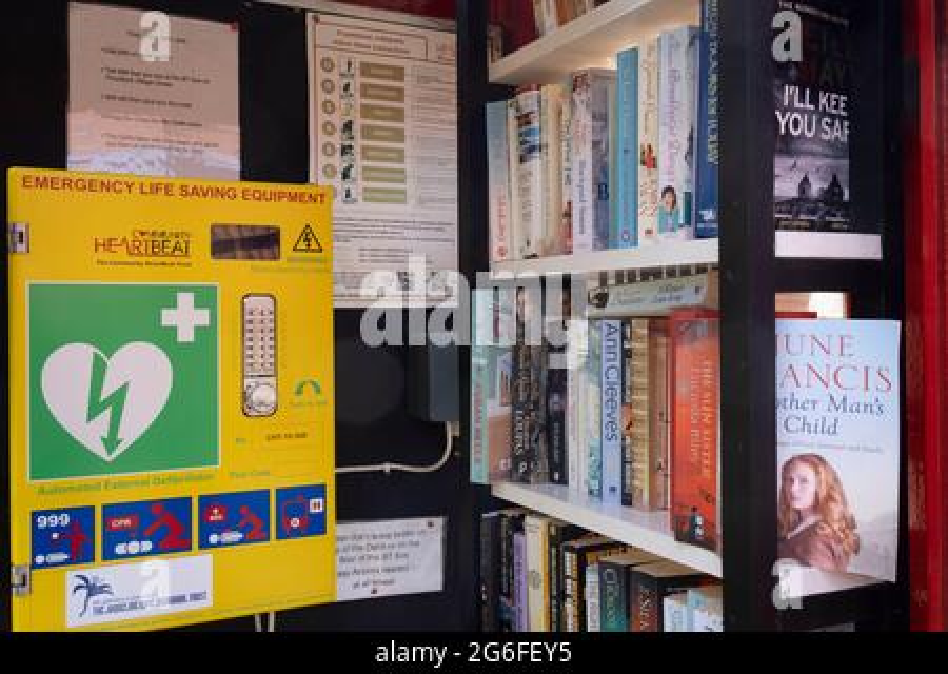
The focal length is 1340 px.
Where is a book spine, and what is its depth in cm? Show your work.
Position in the image: (696, 430)
Edges: (696, 319), (696, 544)
Span in the image = 544 − 319 = 225 px
Real span ≈ 18.4 cm
Depth = focal length × real span ÷ span in the image = 1340 × 18.4 ÷ 225 = 109.6 cm
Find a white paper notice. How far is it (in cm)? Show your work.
Position in the image: (386, 156)
Edges: (373, 22), (401, 298)
Span in the image = √((401 − 373)² + (298 − 22)²) = 277 px
Real span ≈ 30.7 cm
Depth = focal length × real span ÷ span in the image = 1340 × 30.7 ÷ 277 = 148.5 cm
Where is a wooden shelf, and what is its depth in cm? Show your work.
Position in the image: (611, 523)
Edges: (494, 485), (721, 565)
Span in the image = √((721 − 494)² + (565 − 485)²) = 241 px
Real span ≈ 21.4 cm
Depth = focal length × real span ÷ span in the image = 1340 × 21.4 ÷ 241 = 119.0 cm
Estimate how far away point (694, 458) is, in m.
1.10
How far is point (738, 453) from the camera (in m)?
1.02
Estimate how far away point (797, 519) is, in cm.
102.7
